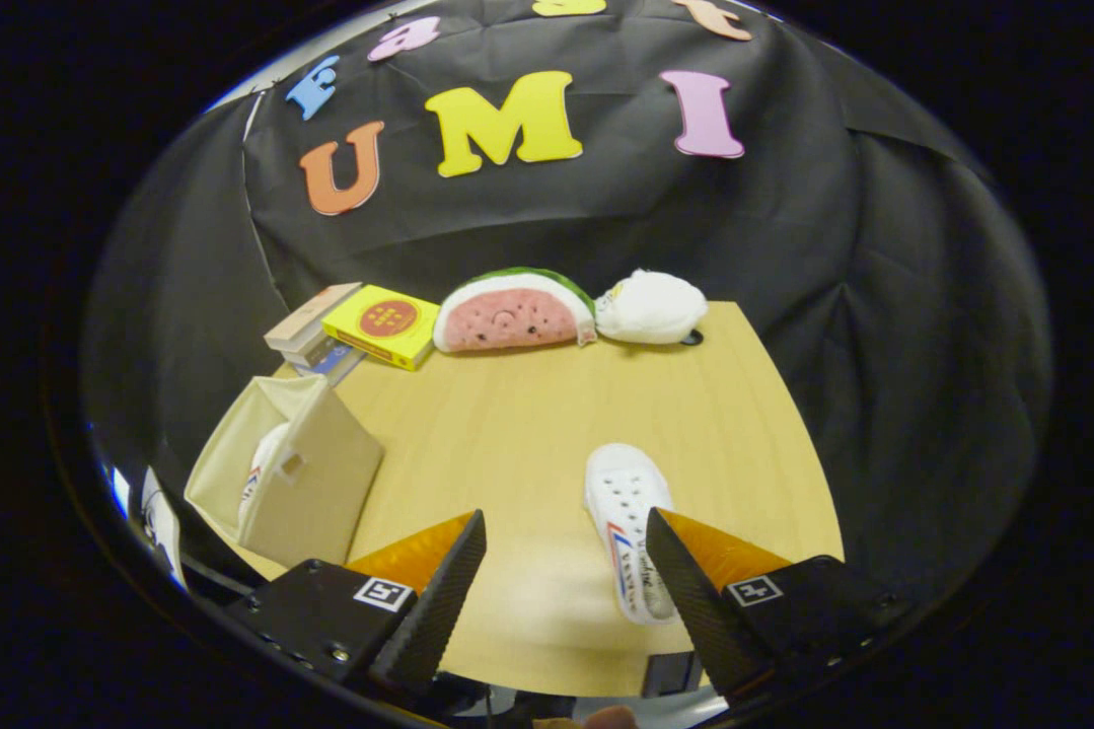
spatial distance the small white plush toy near 651,310 to the white shoe near 625,478 = 32.4 cm
closer to camera (the white shoe near 625,478 vs the plush watermelon slice near 516,307) = The white shoe
the yellow book distance to camera = 59.7 cm
